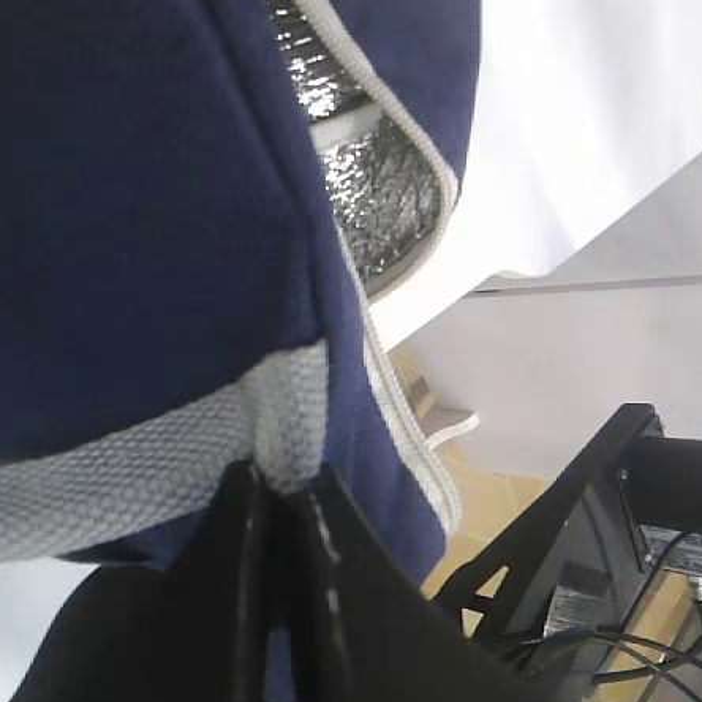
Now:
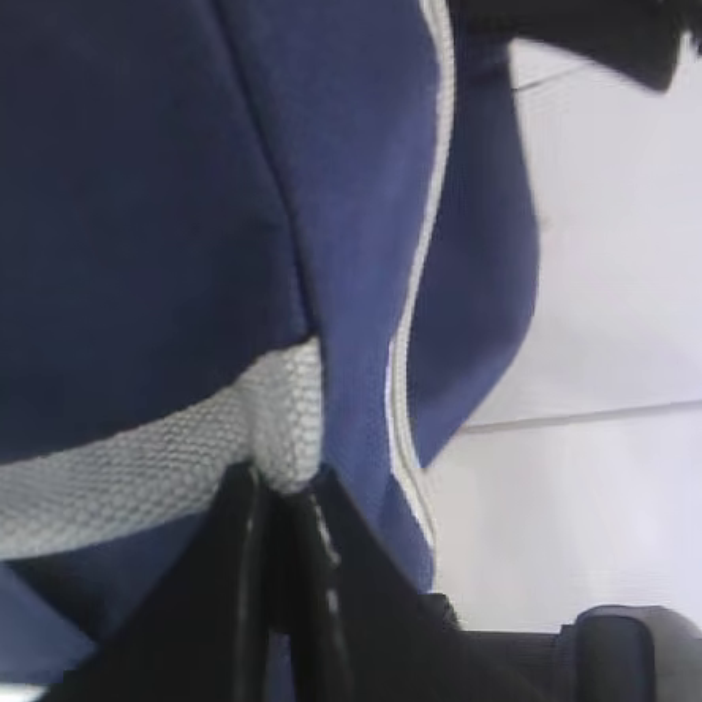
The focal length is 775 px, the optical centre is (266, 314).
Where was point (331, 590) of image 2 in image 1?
on the gripper
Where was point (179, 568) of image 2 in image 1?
on the gripper
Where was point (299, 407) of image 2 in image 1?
moved
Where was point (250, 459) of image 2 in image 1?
moved
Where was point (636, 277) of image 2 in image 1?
out of view
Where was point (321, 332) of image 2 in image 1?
moved
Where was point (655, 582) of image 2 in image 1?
out of view
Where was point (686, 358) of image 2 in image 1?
out of view
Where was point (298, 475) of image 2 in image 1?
moved
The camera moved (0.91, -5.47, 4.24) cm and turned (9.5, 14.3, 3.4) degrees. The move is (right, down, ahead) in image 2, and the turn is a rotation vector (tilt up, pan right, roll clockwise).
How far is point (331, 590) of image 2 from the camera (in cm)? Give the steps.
Match in image 1: it moves with the camera, so can't triangulate
Depth ≈ 8.1 cm
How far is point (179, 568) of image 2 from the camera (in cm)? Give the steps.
Match in image 1: it moves with the camera, so can't triangulate
Depth ≈ 8.6 cm
